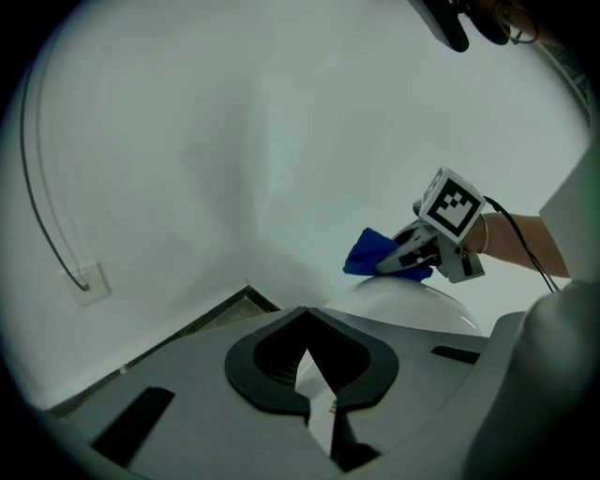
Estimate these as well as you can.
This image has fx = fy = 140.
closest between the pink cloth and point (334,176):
no pink cloth in view
cloth (x, y):
(370,252)
